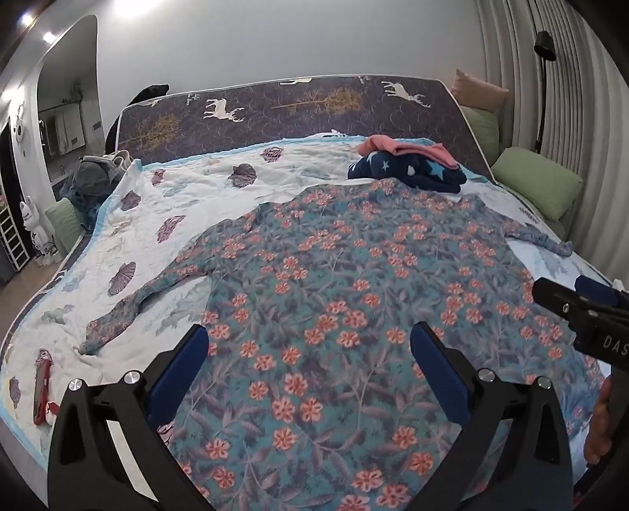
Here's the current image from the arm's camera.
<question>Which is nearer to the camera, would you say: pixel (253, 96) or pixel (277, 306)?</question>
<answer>Closer: pixel (277, 306)</answer>
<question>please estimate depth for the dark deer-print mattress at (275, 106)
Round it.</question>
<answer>It's 103cm away.</answer>
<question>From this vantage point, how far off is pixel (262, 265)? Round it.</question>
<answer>I'd say 31cm.</answer>
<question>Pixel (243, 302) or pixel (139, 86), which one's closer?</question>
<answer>Pixel (243, 302) is closest.</answer>
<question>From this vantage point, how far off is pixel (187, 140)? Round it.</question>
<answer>100cm or so.</answer>
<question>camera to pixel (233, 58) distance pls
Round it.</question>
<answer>Looks like 100cm.</answer>
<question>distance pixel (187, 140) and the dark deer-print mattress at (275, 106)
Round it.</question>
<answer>Estimated: 47cm.</answer>
